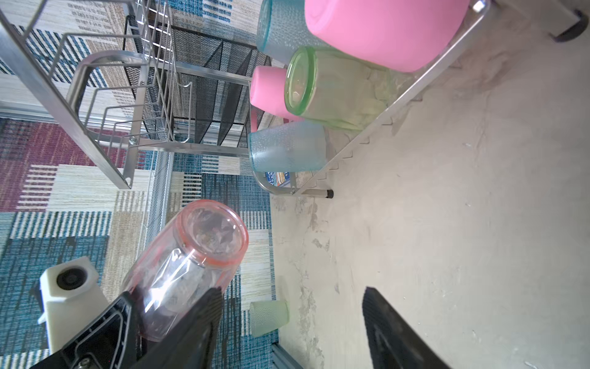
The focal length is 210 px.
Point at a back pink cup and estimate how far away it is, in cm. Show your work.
Pixel: (396, 33)
Edges: (316, 36), (452, 36)
Apparent span = 452 - 316 = 136 px
Real span ≈ 10.4 cm
Distance = focal length × real span / apparent span = 210 × 10.4 / 136 = 16.1 cm
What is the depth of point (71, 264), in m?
0.206
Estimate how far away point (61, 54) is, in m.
0.505
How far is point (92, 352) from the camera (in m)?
0.165
